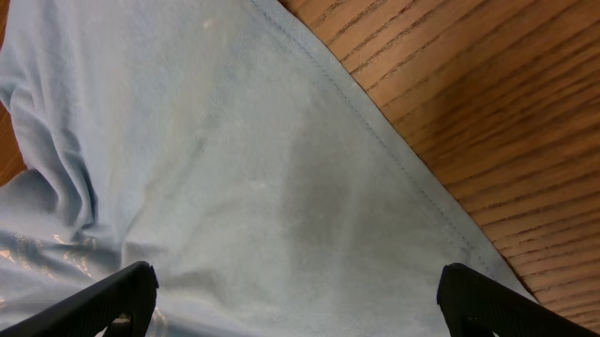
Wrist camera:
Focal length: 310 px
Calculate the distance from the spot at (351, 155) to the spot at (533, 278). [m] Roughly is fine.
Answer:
about 0.11 m
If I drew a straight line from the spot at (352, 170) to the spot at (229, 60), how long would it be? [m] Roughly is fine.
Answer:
about 0.09 m
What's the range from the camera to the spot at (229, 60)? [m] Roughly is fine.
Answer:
about 0.17 m
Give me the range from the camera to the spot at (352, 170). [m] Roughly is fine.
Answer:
about 0.16 m
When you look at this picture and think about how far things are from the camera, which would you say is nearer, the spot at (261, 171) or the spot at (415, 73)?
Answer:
the spot at (415, 73)
